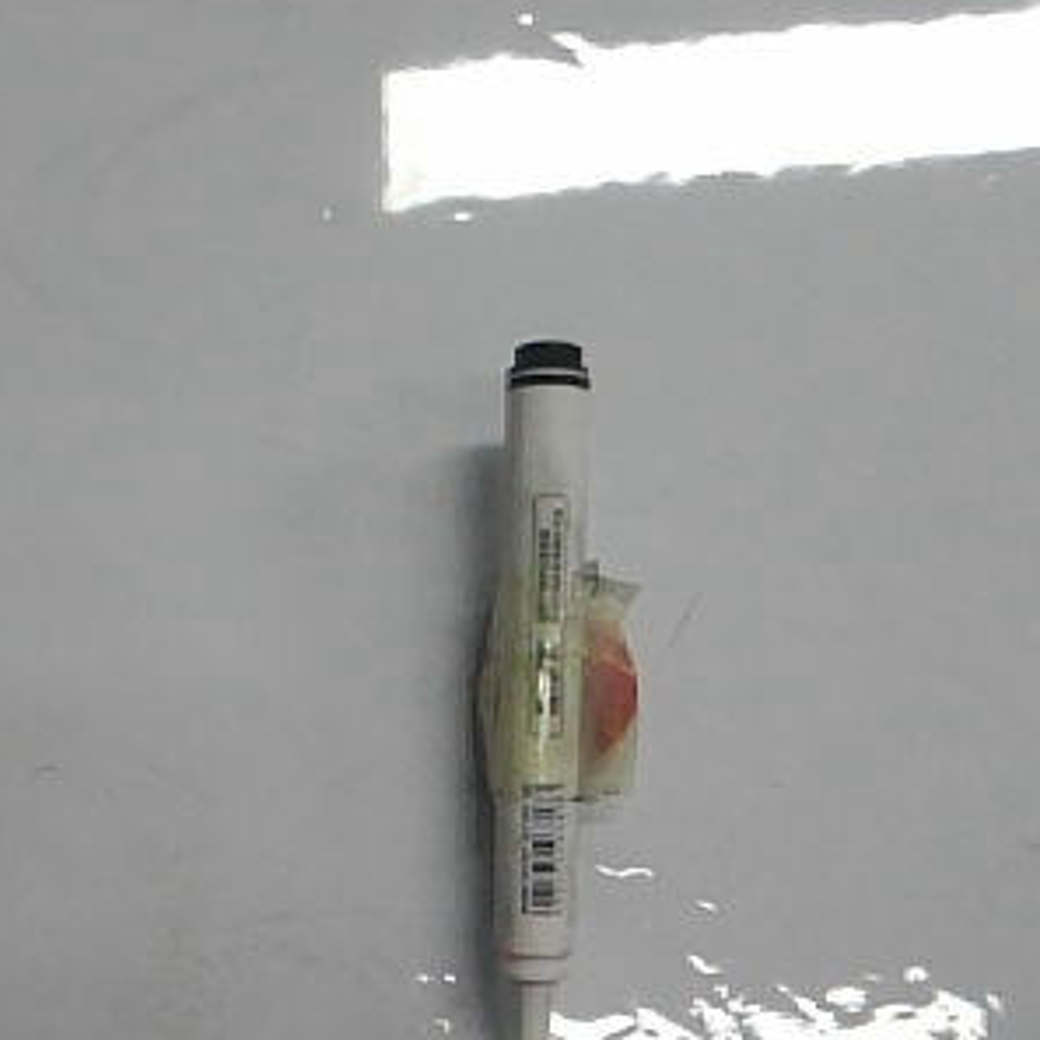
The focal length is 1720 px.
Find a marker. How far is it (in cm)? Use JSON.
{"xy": [537, 639], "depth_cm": 31.6}
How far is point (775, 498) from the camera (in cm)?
34.5
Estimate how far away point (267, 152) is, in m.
0.353
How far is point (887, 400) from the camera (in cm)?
34.7
